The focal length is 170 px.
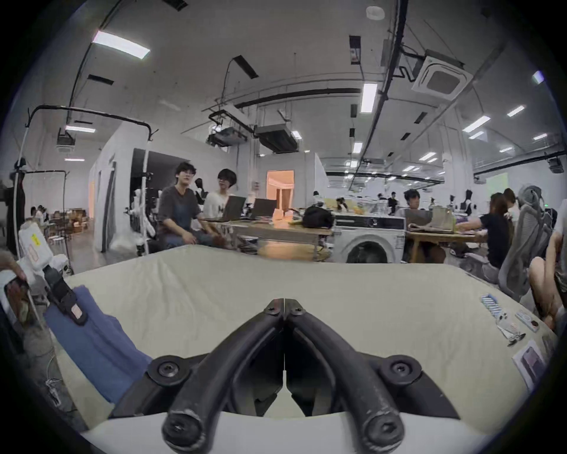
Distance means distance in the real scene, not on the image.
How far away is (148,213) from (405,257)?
365.2 centimetres

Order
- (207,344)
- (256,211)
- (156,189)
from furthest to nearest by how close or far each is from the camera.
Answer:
(156,189) → (256,211) → (207,344)

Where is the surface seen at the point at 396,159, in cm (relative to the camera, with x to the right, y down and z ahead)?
(551.2, -330.6, 655.6)

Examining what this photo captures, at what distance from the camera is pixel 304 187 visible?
6264 mm

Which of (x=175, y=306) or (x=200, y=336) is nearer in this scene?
(x=200, y=336)

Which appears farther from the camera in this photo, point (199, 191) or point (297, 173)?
point (297, 173)

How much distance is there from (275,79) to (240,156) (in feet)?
10.682

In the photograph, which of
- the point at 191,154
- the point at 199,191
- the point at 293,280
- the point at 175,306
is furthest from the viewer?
the point at 191,154

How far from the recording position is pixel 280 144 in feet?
18.162

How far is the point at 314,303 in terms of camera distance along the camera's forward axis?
0.512 metres

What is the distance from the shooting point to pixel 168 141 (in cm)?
367.0

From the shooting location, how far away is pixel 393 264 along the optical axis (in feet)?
2.910

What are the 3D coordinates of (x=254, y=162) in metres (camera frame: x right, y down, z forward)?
(-1.162, -2.592, 6.364)

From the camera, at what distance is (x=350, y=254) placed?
4.226ft

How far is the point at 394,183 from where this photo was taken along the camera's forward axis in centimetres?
673.7

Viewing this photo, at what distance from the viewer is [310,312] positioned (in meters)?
0.455

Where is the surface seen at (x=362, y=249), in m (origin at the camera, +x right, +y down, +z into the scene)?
(0.651, 0.183, 1.277)

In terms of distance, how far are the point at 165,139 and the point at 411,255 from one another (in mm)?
5768

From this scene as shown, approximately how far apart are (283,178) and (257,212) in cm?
522.9

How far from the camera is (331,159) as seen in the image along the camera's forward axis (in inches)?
283.15

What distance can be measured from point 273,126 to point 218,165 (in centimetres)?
240.9

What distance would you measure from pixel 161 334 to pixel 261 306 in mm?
308

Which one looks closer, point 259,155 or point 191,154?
point 191,154
